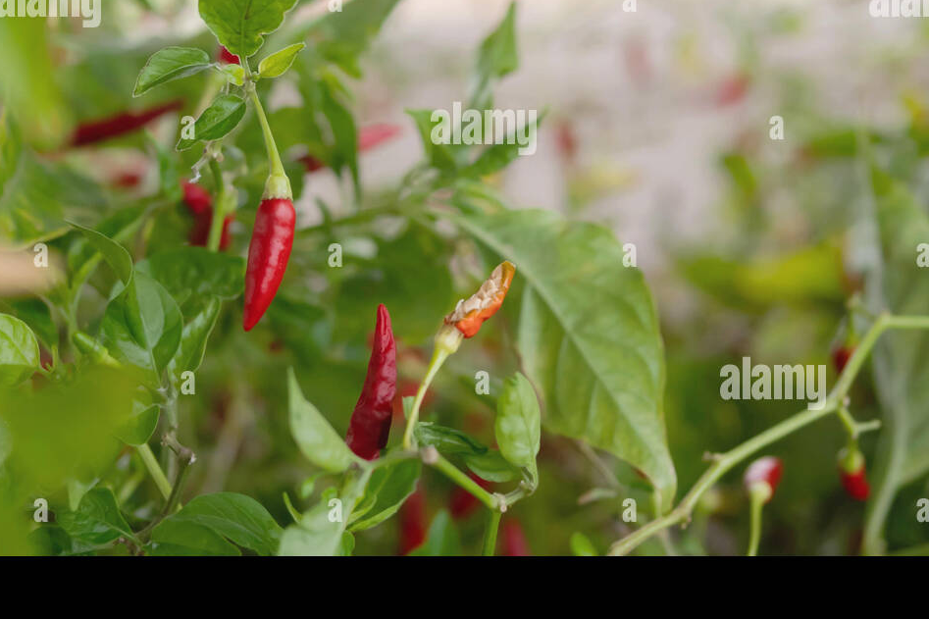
From one end to the other, the green stem at x=267, y=138 is roughly 25 mm.
In the real world, the longest dimension of the red chili pepper at x=376, y=394 is about 30 mm.
Between the green leaf at x=915, y=358 and the green stem at x=267, y=138, the greater distance from the camera belongs to the green leaf.
